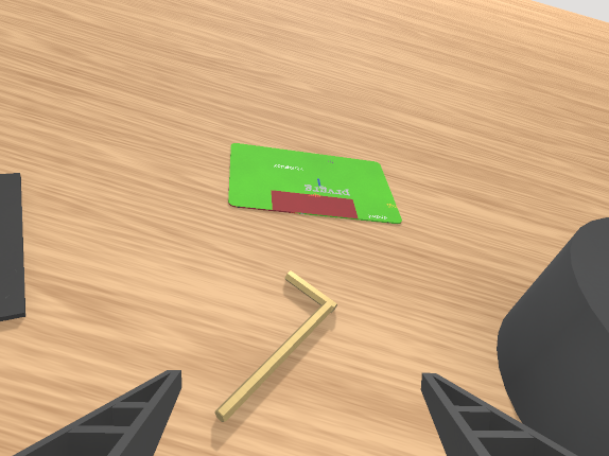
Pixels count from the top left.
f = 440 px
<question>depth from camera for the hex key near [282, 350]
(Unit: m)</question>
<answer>0.145</answer>
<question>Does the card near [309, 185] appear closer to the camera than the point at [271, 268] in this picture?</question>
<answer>no</answer>
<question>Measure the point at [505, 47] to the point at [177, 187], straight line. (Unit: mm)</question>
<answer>478</answer>
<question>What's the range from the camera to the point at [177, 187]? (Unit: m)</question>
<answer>0.202</answer>
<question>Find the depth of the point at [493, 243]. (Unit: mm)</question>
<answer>223</answer>
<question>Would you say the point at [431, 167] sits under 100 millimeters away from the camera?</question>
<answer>no</answer>
